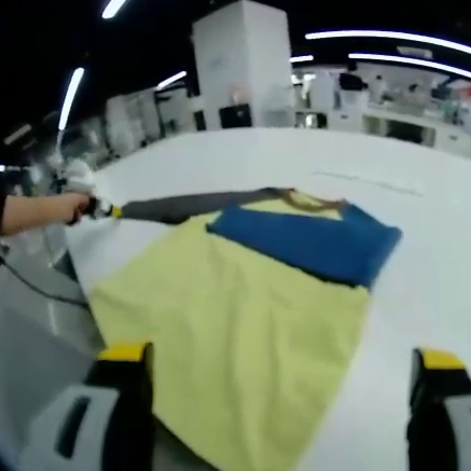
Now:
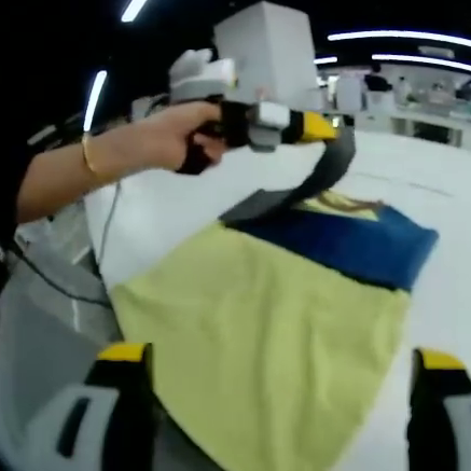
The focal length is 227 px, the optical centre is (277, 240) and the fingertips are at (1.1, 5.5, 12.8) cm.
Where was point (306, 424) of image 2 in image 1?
[274, 415]
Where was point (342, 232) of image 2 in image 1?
[306, 231]
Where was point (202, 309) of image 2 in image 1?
[173, 309]
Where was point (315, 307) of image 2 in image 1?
[280, 305]
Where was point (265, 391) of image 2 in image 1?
[235, 386]
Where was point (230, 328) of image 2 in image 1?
[200, 326]
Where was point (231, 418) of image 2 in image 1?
[205, 412]
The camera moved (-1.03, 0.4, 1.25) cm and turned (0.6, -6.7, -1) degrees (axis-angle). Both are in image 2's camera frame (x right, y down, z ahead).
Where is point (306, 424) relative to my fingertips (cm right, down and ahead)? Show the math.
Same point in image 1: (274, 415)
Lens distortion: too large to triangulate
Depth by eye ≈ 13.5 cm
Right of the camera ≈ 2.3 cm
Down from the camera ≈ 14.6 cm
Offset = (right, down, depth) − fingertips = (2.3, 14.6, 13.5) − (1.1, 5.5, 12.8) = (1.2, 9.1, 0.7) cm
Would closing now pinch that exact spot? no
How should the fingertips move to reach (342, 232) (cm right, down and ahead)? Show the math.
Same point in image 1: (306, 231)
Lens distortion: small
Corrected for the turn = (306, 231) rotated by (-0.6, 6.7, 1) degrees = (334, 234)
Shift in x = 334 − 342 = -8 px, too small to triangulate
Depth by eye ≈ 32.3 cm
Right of the camera ≈ 9.5 cm
Down from the camera ≈ -1.2 cm
Offset = (right, down, depth) − fingertips = (9.5, -1.2, 32.3) − (1.1, 5.5, 12.8) = (8.4, -6.7, 19.5) cm
Would closing now pinch that exact spot? no
